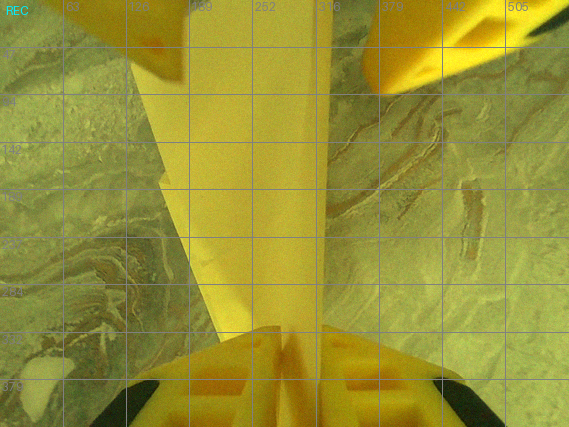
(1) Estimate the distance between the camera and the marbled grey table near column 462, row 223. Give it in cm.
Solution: 10.1cm
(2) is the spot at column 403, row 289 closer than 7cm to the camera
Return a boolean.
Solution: false
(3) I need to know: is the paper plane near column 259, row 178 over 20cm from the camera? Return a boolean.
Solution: false
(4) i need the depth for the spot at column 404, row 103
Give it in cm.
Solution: 11.8cm
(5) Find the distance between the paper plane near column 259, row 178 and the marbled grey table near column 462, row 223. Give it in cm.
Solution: 6.4cm
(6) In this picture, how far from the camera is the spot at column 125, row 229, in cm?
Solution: 12.9cm
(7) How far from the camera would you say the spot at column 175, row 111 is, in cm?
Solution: 14.0cm
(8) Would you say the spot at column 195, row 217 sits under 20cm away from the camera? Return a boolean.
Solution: true
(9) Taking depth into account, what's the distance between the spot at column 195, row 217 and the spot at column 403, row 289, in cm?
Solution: 7.3cm
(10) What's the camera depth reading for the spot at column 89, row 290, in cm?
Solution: 12.5cm
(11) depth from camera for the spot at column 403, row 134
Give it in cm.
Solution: 11.5cm
